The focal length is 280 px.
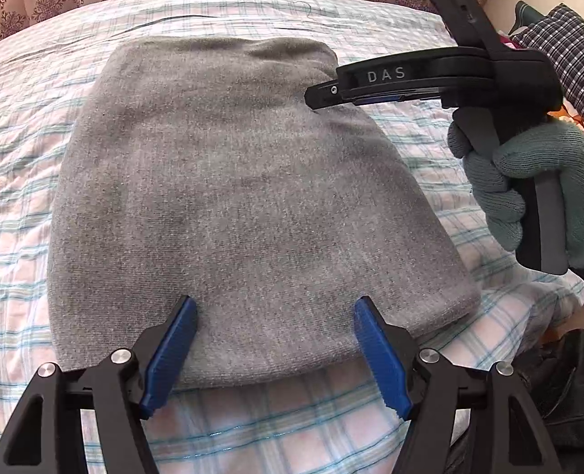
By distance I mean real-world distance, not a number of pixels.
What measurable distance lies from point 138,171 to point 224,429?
13.5 cm

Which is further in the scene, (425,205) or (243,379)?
(425,205)

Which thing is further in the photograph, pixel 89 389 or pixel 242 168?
pixel 242 168

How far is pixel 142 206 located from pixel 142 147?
0.040 m

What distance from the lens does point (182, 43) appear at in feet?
0.572

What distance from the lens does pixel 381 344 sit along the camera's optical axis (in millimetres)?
87

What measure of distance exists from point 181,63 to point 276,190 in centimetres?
13.0

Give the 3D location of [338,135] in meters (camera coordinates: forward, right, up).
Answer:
(0.182, 0.033, 0.070)

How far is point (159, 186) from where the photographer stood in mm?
124

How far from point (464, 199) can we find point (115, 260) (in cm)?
29.5

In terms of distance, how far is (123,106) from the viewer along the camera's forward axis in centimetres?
13.6

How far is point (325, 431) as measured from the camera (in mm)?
112

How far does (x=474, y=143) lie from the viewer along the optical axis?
0.456ft

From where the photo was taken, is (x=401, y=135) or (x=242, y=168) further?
(x=401, y=135)

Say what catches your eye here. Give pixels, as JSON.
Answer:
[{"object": "checked pillow", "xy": [579, 66]}]

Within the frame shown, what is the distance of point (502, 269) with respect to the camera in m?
0.185

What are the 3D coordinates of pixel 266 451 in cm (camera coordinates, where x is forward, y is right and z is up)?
(10.1, -1.0, -10.0)

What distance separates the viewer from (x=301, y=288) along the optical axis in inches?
4.78
